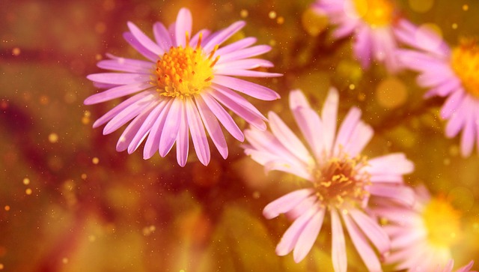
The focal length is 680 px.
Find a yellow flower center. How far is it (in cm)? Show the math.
Location: (185, 70)
Opposite edges: (157, 89), (217, 49)
Span in the image = sqrt((217 - 157)^2 + (89 - 49)^2) = 72 px
Actual span: about 1.2 cm
Distance from the camera = focal length * actual span / span in the image = 680 * 1.2 / 72 = 11.3 cm
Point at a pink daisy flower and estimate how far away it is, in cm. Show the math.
Location: (182, 89)
Opposite edges: (84, 103), (279, 74)
Span in the image = sqrt((279 - 84)^2 + (103 - 74)^2) = 197 px
Actual span: about 3.2 cm
Distance from the camera = focal length * actual span / span in the image = 680 * 3.2 / 197 = 11.0 cm
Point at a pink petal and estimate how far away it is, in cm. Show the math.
Location: (117, 93)
Opposite edges: (83, 102), (150, 84)
Span in the image = sqrt((150 - 83)^2 + (102 - 84)^2) = 69 px
Actual span: about 1.1 cm
Distance from the camera = focal length * actual span / span in the image = 680 * 1.1 / 69 = 10.8 cm
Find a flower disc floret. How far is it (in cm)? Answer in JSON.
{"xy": [341, 181], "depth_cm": 11.3}
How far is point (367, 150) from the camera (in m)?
0.12
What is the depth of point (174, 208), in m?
0.11
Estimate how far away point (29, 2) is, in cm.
11.4
